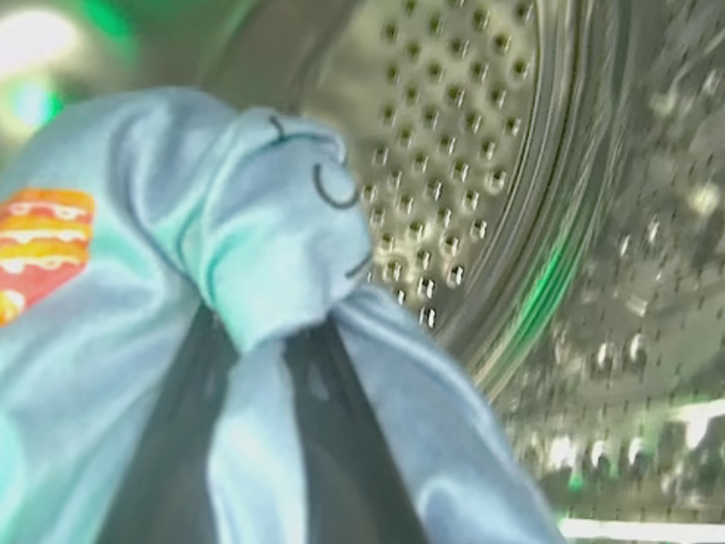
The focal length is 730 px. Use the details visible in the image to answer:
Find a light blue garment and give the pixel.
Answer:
[134,257]

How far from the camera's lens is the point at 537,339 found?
0.388m

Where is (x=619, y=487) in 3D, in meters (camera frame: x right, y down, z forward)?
(0.102, 0.086, 0.319)

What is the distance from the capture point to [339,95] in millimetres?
332

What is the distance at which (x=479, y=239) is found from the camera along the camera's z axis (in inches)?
14.95

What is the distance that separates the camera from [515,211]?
1.239 feet

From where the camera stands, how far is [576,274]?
0.375 metres

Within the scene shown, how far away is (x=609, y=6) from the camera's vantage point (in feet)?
1.109

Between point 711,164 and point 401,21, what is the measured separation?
0.143m

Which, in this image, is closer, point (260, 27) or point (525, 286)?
point (260, 27)

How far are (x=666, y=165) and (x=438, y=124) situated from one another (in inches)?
3.96

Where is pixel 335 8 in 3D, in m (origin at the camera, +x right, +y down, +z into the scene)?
(-0.012, -0.118, 0.316)

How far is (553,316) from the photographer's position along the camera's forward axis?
38.2 cm

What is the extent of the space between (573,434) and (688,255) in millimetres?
94

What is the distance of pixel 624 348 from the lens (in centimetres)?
34.1

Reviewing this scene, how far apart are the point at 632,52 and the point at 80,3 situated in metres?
0.246
